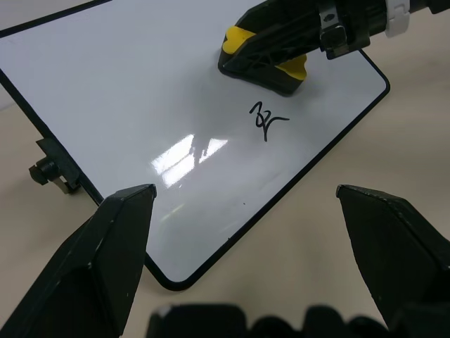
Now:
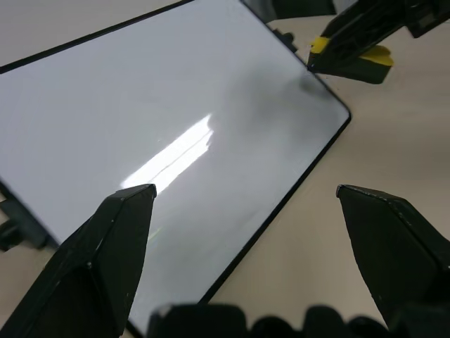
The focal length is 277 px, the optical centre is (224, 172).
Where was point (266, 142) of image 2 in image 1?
hidden
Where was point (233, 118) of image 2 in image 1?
hidden
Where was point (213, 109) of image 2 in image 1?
hidden
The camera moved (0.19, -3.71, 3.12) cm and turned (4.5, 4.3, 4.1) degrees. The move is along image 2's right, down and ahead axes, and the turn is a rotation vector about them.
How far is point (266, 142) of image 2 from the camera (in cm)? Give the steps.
Same point in image 1: hidden, so can't triangulate
Estimated depth ≈ 24.8 cm
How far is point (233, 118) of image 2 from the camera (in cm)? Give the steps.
Same point in image 1: hidden, so can't triangulate
Estimated depth ≈ 24.2 cm
